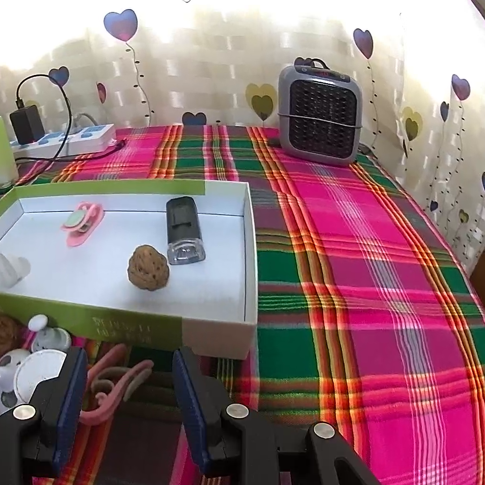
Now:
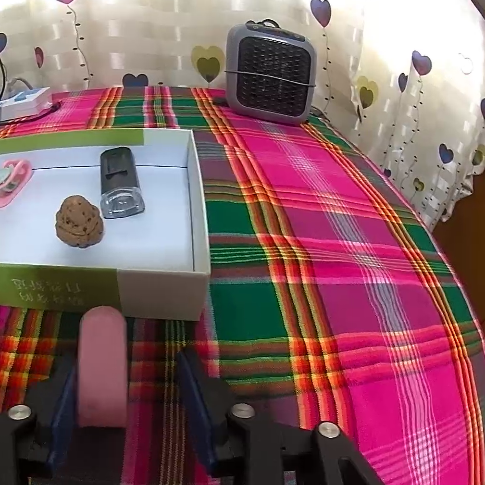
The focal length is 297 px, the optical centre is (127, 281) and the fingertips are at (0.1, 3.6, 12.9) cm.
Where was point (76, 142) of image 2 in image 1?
[144, 189]
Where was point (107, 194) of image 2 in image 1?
[173, 244]
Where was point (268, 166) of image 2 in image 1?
[317, 214]
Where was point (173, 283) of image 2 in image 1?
[227, 330]
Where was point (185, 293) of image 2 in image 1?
[236, 338]
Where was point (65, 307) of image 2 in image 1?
[135, 342]
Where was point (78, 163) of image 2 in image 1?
[146, 208]
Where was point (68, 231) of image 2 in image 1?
[140, 277]
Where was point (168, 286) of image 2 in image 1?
[222, 332]
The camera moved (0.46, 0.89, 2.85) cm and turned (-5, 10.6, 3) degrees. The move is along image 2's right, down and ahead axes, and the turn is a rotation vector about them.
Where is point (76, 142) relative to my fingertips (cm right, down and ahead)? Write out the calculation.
In image 1: (144, 189)
Lens distortion: too large to triangulate
Depth ~ 21.9 cm
Right of the camera ~ -4.1 cm
Down from the camera ~ -11.3 cm
From the fingertips = (right, down, depth) - fingertips = (-4.1, -11.3, 21.9) - (0.1, 3.6, 12.9) = (-4.2, -14.9, 9.0) cm
If I closed now, would that point be between the fingertips? no
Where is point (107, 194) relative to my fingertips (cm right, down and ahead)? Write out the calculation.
In image 1: (173, 244)
Lens distortion: too large to triangulate
Depth ~ 17.9 cm
Right of the camera ~ -1.2 cm
Down from the camera ~ -5.4 cm
From the fingertips = (right, down, depth) - fingertips = (-1.2, -5.4, 17.9) - (0.1, 3.6, 12.9) = (-1.3, -9.0, 5.0) cm
If I closed now, would that point be between the fingertips? no
